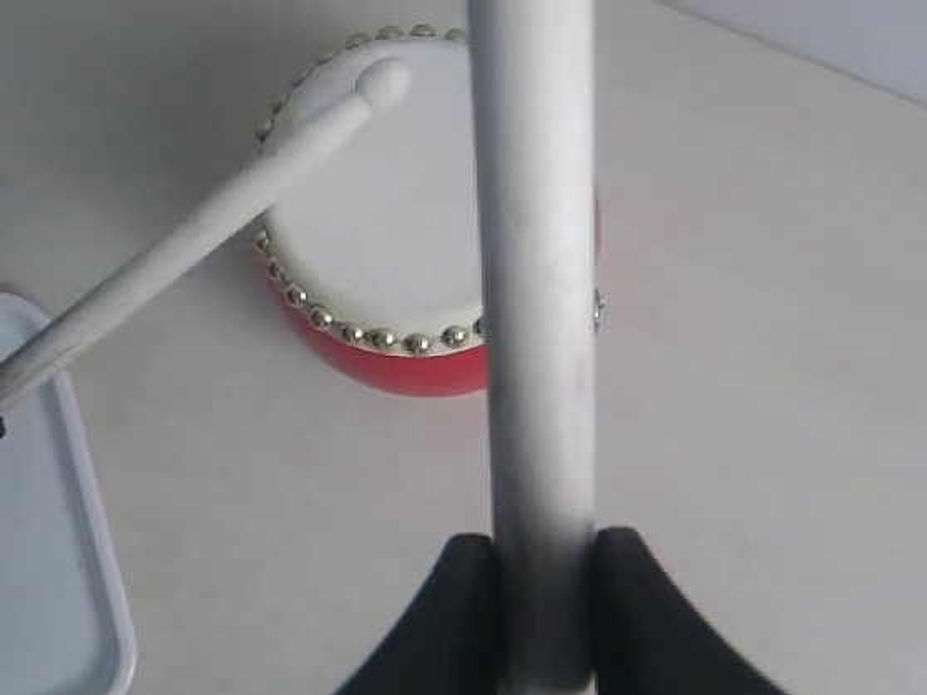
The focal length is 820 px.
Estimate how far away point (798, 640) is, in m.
0.362
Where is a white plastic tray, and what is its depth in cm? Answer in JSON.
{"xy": [68, 649], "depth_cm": 35.6}
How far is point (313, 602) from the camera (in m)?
0.362
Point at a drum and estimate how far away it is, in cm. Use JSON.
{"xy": [371, 248], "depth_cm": 27.9}
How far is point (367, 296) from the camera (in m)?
0.277
